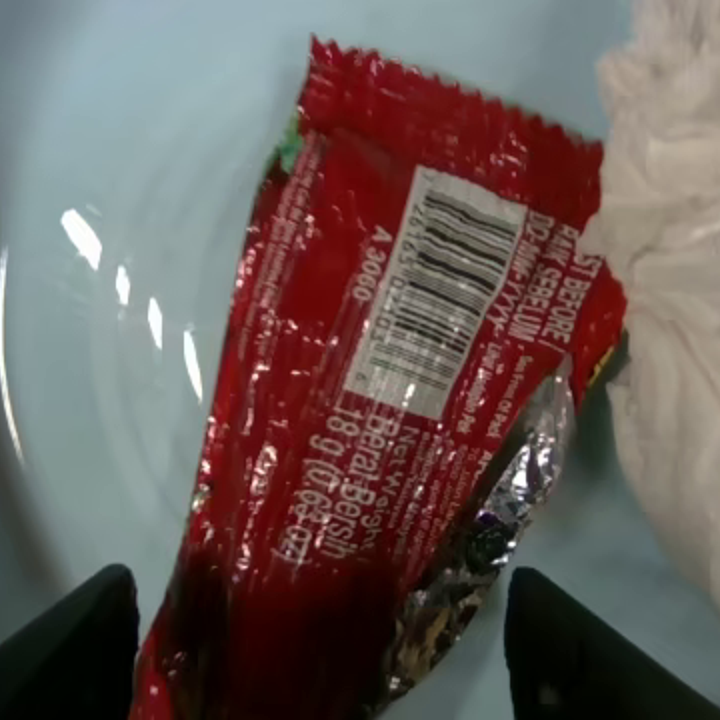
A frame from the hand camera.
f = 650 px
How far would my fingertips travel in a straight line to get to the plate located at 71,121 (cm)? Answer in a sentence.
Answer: The plate located at 71,121 sits 8.9cm from the gripper's fingertips.
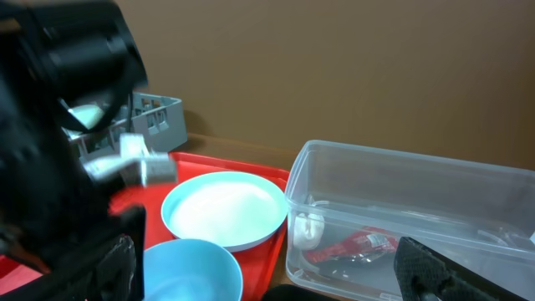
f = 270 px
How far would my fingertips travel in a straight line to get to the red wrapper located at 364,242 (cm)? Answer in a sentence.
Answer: The red wrapper located at 364,242 sits 23.8cm from the gripper's fingertips.
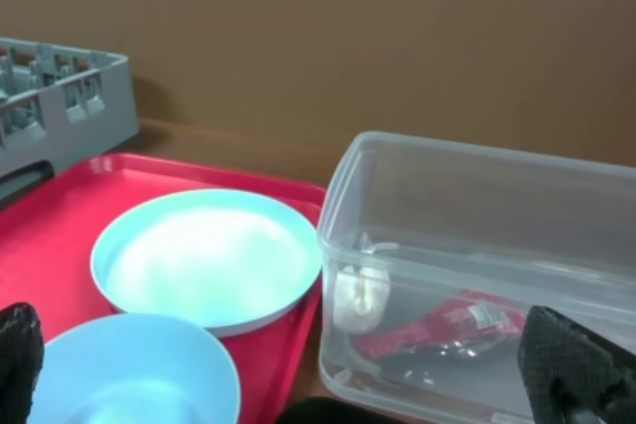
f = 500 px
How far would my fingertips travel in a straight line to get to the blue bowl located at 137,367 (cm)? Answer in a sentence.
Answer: The blue bowl located at 137,367 sits 23.6cm from the gripper's fingertips.
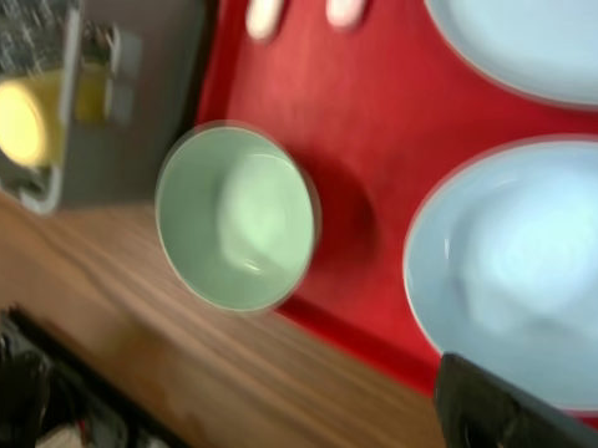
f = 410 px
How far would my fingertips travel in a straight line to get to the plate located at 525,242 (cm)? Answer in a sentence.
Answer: The plate located at 525,242 sits 19.2cm from the gripper's fingertips.
